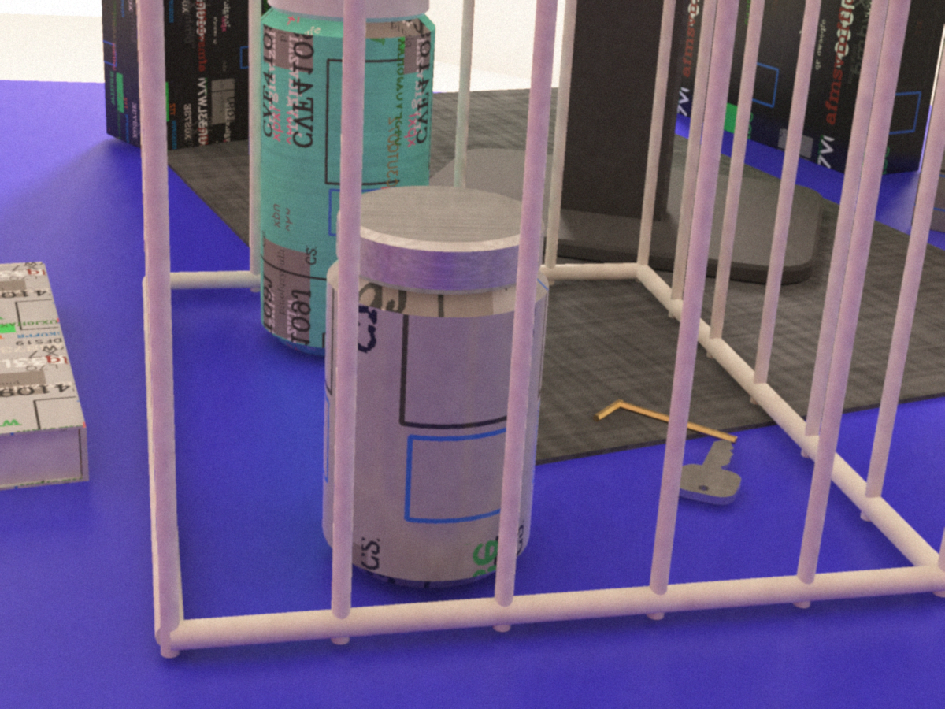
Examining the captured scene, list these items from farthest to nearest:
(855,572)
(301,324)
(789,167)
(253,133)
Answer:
1. (253,133)
2. (301,324)
3. (789,167)
4. (855,572)

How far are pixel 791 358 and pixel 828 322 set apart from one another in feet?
0.37

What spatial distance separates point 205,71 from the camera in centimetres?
88.2

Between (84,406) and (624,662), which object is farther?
(84,406)

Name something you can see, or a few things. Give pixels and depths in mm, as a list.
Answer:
- hex key (661, 418): 551 mm
- monitor (621, 158): 759 mm

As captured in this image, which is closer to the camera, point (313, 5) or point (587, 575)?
point (587, 575)

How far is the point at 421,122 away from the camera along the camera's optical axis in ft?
1.87

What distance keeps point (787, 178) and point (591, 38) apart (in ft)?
0.76

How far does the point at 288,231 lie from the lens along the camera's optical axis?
57.4cm

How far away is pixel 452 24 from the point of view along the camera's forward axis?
182.34 inches

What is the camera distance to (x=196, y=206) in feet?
2.58

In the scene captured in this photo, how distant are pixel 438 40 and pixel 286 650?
442.2cm

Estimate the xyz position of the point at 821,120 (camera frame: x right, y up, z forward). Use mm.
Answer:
(228, 152, 939)

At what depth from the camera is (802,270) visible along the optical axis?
2.327ft

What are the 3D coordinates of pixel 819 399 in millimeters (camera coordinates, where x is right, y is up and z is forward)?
(125, -16, 520)

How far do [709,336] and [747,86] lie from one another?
0.354 ft

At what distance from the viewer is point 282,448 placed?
0.52 m

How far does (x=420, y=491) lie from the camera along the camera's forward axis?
413mm
